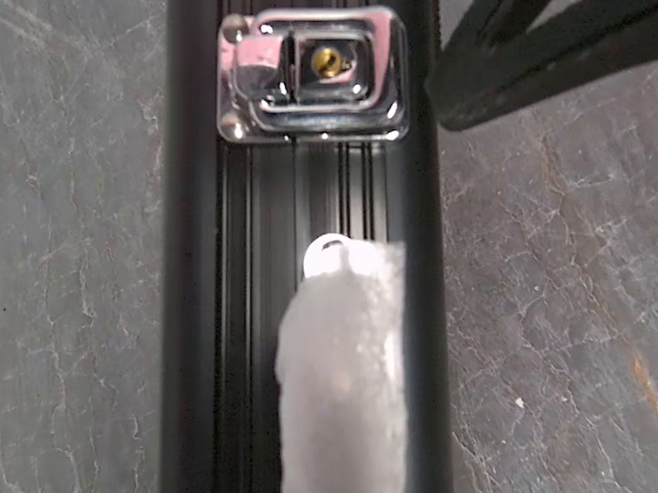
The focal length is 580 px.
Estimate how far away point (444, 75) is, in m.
0.123
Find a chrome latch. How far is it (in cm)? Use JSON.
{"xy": [312, 67], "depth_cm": 12.5}
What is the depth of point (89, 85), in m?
0.461
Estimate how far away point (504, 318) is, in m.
0.300
